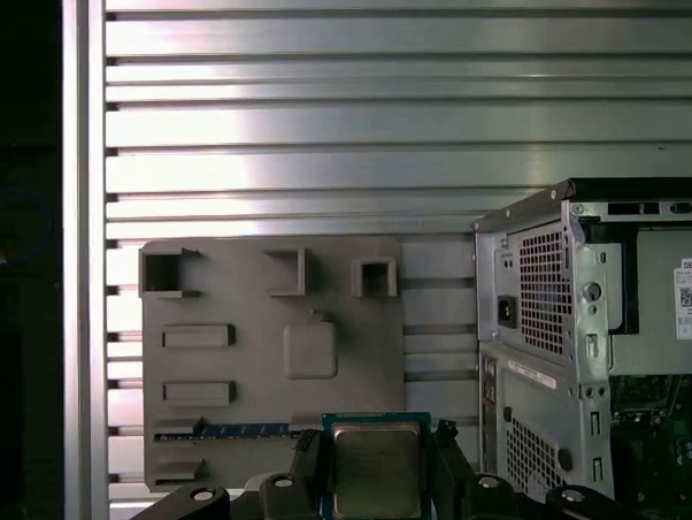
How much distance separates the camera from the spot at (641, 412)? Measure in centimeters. 37.1 cm
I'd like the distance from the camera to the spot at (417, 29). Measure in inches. 16.0 in
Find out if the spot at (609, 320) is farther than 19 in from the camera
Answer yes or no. No
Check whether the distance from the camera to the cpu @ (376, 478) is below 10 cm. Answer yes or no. No
